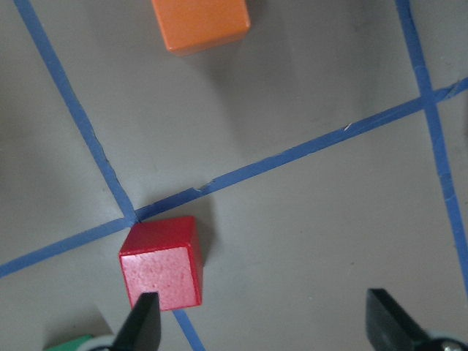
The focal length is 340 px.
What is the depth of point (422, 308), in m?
0.30
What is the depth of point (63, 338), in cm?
29.2
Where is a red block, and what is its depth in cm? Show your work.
Location: (159, 256)
Edge pixels: (155, 221), (167, 309)
Span in pixels = √((167 − 155)² + (309 − 221)²) = 89 px
True span ≈ 6.4 cm
Distance from the camera = focal length × true span / span in pixels = 340 × 6.4 / 89 = 24.4 cm
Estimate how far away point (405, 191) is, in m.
0.27
